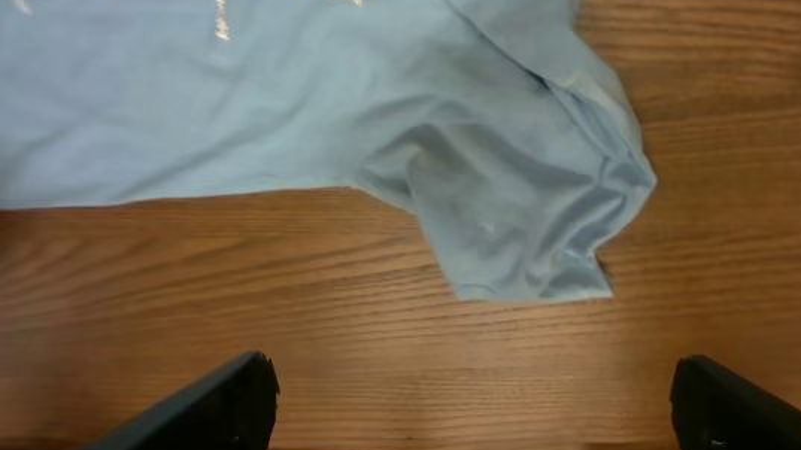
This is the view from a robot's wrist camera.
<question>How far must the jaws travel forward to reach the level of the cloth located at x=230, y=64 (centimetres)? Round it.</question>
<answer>23</answer>
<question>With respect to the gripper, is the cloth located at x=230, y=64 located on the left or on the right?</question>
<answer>left</answer>
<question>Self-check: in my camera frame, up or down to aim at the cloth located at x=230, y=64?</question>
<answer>up</answer>
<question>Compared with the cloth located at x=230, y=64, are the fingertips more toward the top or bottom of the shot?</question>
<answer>bottom</answer>
